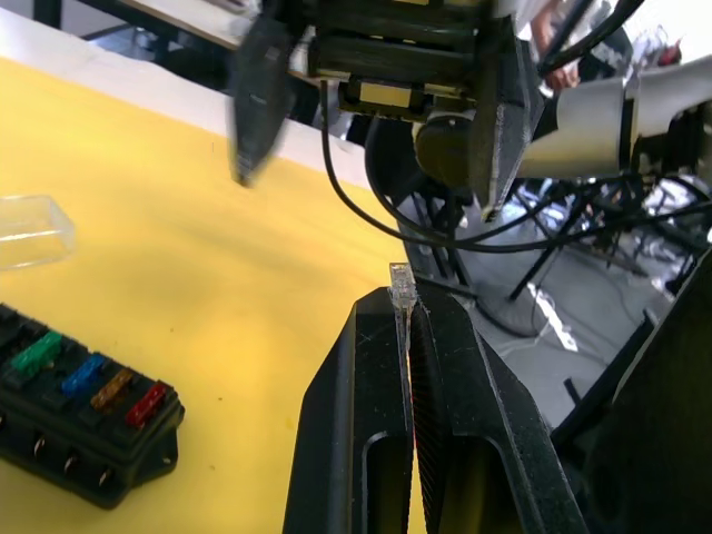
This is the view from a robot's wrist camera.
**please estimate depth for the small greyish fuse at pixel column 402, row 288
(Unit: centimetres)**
8.7 centimeters

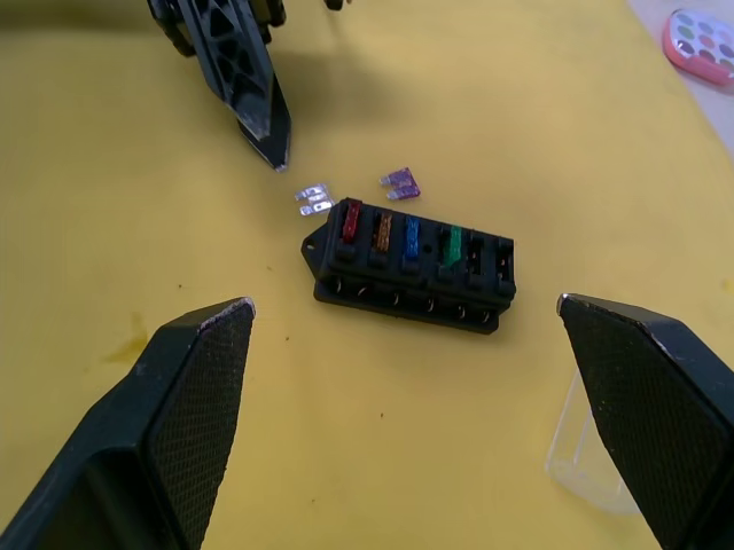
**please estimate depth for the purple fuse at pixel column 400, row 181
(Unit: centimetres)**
25.6 centimeters

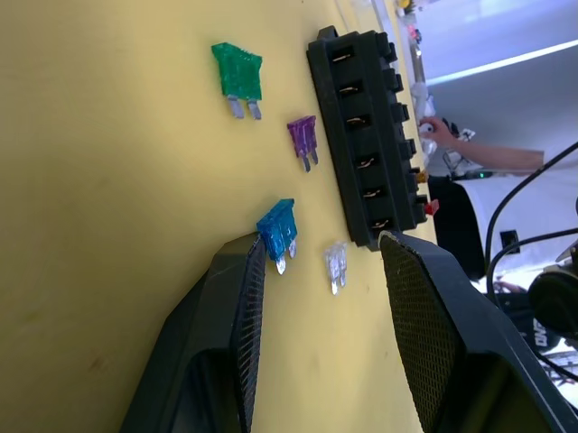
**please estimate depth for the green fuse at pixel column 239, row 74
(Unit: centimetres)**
10.4 centimeters

